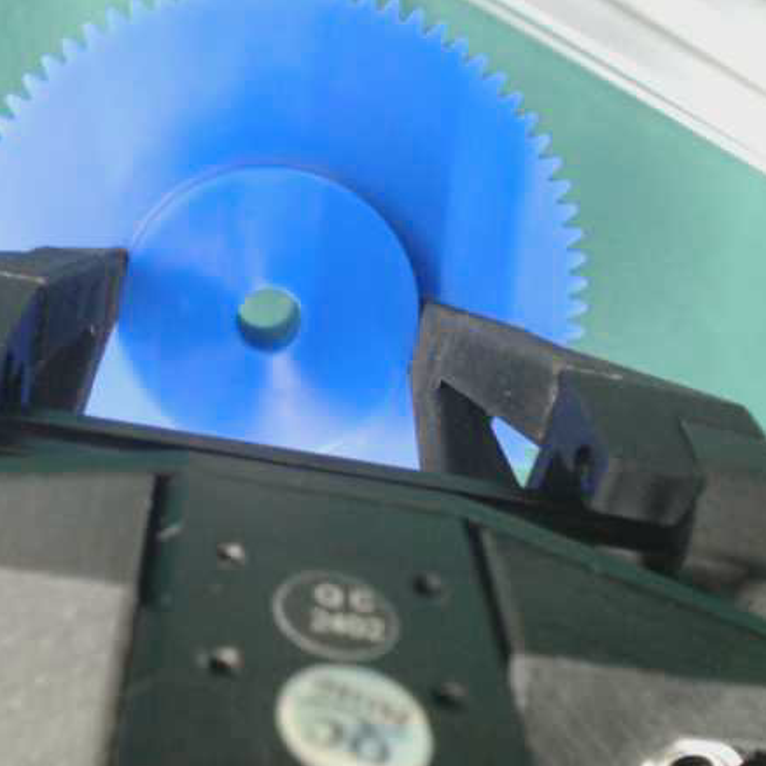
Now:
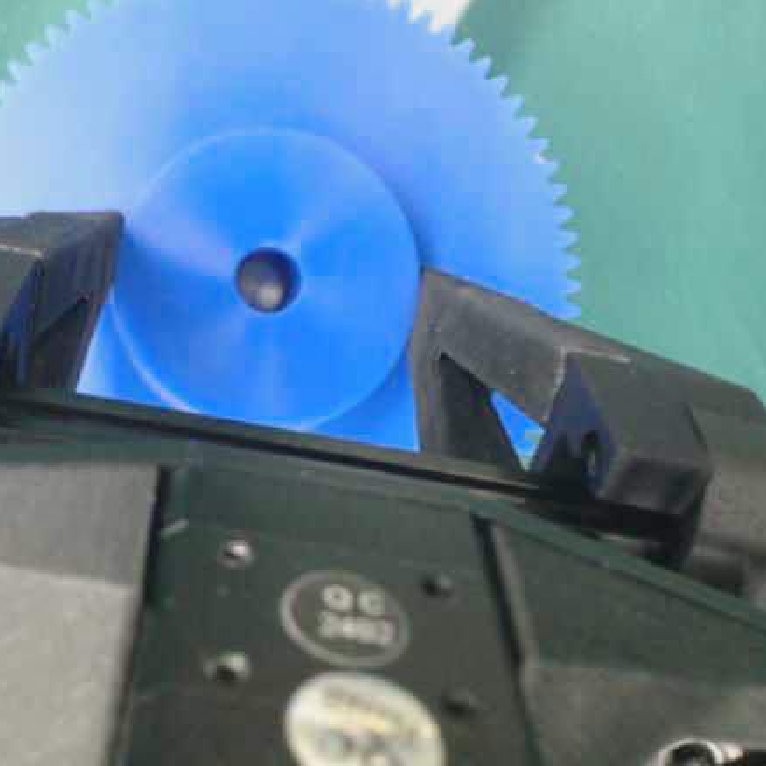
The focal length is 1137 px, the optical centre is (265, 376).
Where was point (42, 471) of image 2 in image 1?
moved
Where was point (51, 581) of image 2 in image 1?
moved
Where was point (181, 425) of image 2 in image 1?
moved
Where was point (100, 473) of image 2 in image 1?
moved
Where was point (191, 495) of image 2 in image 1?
moved
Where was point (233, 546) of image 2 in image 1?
moved
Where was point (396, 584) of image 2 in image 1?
moved
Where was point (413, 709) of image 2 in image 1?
moved
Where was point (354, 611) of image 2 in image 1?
moved
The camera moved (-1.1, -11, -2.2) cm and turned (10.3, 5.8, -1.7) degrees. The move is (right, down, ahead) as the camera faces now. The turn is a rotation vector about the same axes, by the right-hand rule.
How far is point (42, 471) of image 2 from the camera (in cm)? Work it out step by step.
Match in image 1: it moved, so can't triangulate
Estimated depth ≈ 9.8 cm
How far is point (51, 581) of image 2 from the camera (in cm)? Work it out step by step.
Match in image 1: it moved, so can't triangulate
Estimated depth ≈ 8.6 cm
